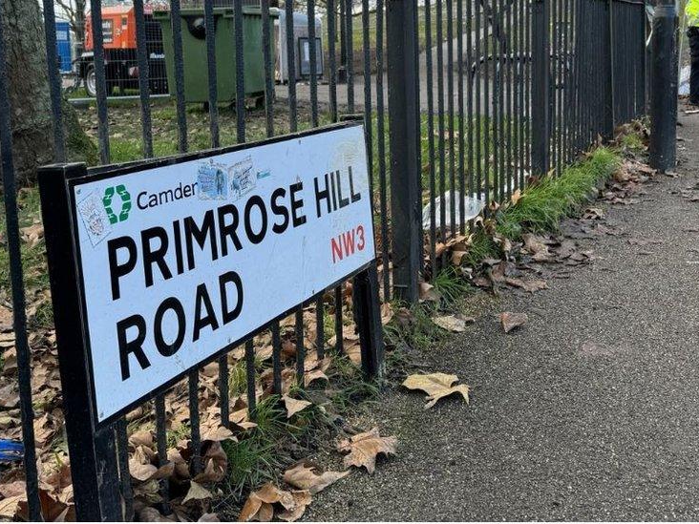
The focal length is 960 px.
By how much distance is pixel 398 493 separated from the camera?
3171mm

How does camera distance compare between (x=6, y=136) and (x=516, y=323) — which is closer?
(x=6, y=136)

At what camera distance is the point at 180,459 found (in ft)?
10.0

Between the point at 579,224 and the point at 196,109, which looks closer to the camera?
the point at 579,224

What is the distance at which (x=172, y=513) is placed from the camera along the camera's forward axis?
2922 millimetres

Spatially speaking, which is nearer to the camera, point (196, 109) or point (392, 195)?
point (392, 195)

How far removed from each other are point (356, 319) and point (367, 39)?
187 cm

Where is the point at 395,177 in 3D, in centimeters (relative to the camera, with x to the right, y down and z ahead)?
(22, -41, 461)

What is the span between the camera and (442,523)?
2975 millimetres

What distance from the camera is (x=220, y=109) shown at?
1204 centimetres

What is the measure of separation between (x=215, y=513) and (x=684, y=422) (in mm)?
1835

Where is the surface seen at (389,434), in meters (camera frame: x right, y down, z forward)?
(0.15, 0.65, 3.61)

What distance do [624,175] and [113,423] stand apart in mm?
7082

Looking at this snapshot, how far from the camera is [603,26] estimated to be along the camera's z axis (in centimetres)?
927

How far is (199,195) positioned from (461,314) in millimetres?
2474

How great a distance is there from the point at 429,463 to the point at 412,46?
2087 millimetres

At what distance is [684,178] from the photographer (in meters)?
8.89

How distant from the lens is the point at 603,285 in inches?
217

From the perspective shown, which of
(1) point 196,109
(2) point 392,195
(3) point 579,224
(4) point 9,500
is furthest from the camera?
(1) point 196,109

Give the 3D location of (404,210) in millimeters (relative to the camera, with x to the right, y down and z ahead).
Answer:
(263, -247, 4604)

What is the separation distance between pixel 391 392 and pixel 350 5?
5.34 ft

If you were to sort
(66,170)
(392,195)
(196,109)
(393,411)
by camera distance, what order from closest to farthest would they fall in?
(66,170) → (393,411) → (392,195) → (196,109)

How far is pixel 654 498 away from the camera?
3088 mm
